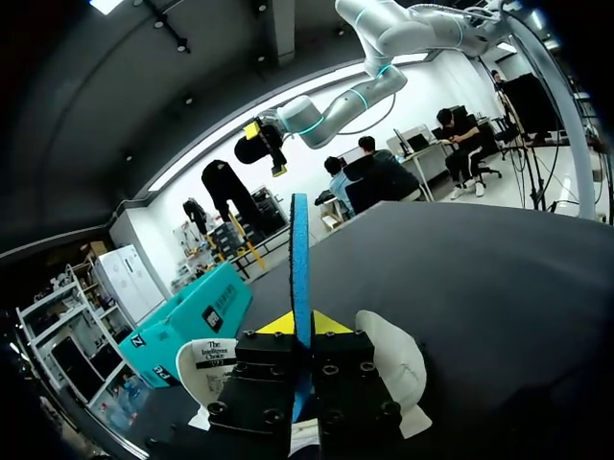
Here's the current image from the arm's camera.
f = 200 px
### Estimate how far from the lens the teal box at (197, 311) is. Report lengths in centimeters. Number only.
37.9

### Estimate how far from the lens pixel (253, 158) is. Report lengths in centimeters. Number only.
44.5

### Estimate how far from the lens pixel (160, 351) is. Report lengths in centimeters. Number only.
29.1

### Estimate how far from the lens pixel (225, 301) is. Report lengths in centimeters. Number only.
51.2

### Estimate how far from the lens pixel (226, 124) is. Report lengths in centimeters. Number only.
257.7

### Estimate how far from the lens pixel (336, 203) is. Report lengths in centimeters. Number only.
255.1

